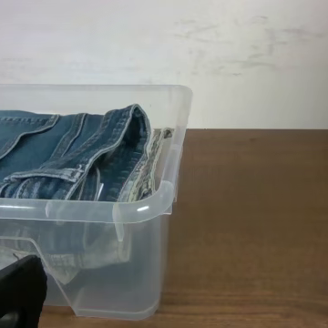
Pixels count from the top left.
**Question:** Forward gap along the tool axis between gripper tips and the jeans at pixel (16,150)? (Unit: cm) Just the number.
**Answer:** 20.0

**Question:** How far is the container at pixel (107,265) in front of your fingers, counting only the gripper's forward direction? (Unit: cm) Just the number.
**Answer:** 10.3

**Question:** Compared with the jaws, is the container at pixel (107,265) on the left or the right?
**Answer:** left

